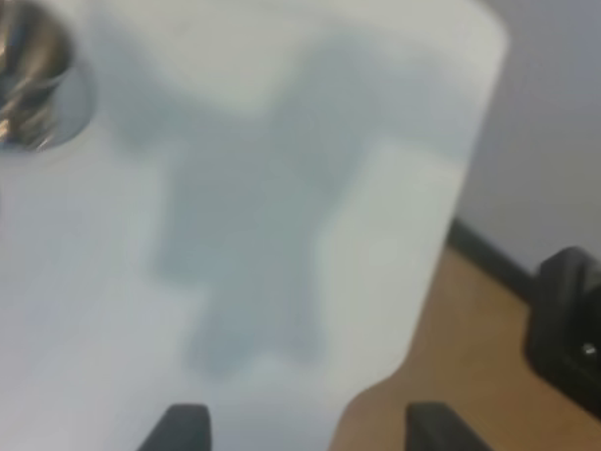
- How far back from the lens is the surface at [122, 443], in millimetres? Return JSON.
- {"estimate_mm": 352}
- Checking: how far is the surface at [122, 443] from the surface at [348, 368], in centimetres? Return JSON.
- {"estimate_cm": 13.0}
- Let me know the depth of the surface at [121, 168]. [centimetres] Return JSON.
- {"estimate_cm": 41.5}
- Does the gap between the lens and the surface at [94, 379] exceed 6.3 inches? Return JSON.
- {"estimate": true}
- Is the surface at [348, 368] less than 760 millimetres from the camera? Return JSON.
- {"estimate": true}
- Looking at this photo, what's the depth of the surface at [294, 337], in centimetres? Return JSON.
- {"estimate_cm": 42.3}
